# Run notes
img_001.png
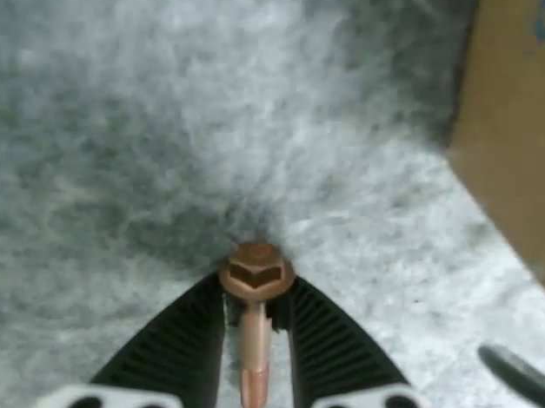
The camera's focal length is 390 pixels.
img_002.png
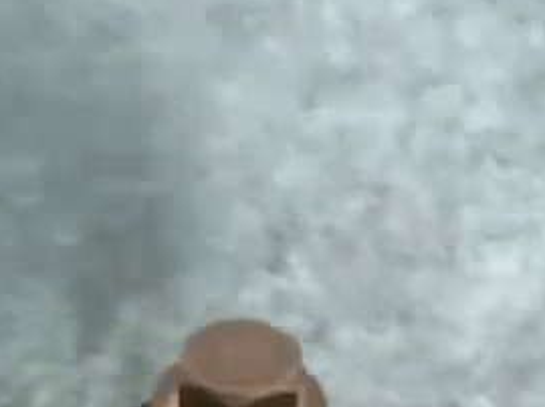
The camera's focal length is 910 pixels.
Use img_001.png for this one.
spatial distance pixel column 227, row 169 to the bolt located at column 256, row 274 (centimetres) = 3
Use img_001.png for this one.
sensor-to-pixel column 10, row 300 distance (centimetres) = 11
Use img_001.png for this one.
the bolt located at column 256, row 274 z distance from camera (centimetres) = 10
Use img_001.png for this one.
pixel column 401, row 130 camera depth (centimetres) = 9
